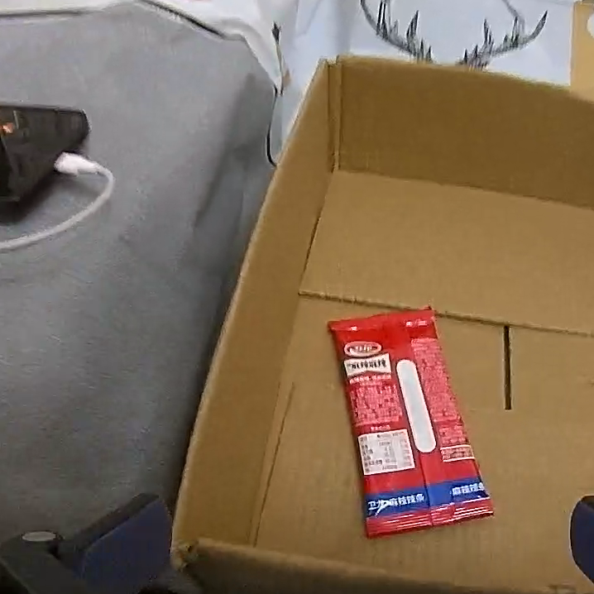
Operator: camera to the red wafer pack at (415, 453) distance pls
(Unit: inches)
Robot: About 12.7 in.
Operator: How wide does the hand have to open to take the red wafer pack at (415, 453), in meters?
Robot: About 0.059 m.
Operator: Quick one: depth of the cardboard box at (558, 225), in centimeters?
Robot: About 44.8 cm.
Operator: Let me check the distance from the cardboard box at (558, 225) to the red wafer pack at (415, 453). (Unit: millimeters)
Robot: About 227 mm.
